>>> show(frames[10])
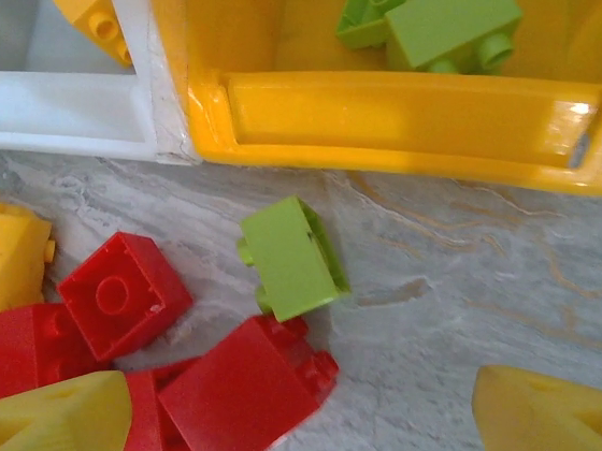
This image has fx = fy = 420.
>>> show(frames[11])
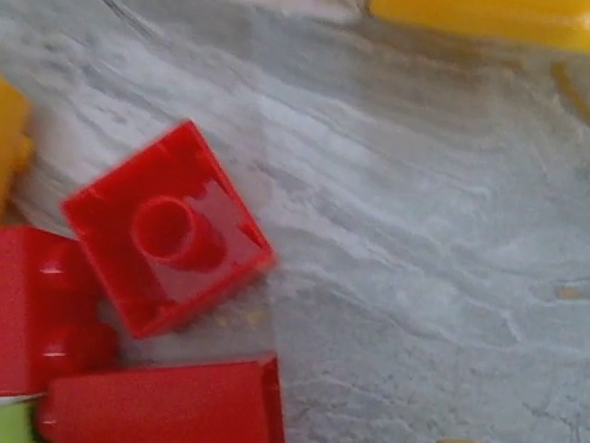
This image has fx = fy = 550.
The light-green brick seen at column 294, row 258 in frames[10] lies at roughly 5 inches from the camera.
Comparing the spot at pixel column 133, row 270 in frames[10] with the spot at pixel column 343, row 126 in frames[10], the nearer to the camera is the spot at pixel column 343, row 126 in frames[10].
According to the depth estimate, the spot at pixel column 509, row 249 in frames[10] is 5 inches from the camera.
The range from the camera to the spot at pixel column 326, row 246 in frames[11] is 5 inches.
